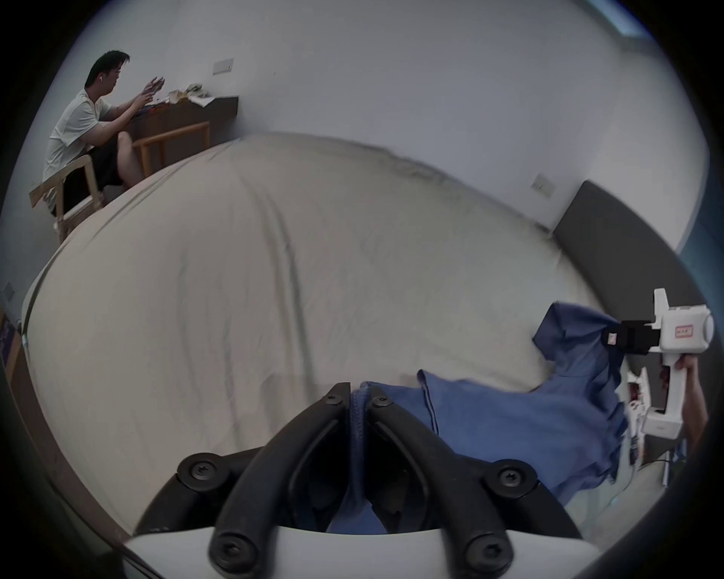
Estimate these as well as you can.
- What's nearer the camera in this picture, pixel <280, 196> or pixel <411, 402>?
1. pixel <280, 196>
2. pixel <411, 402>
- 2.
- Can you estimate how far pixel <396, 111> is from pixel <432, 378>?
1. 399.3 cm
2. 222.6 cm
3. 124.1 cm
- 3.
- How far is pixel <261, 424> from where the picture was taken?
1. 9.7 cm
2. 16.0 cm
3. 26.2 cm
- 2.
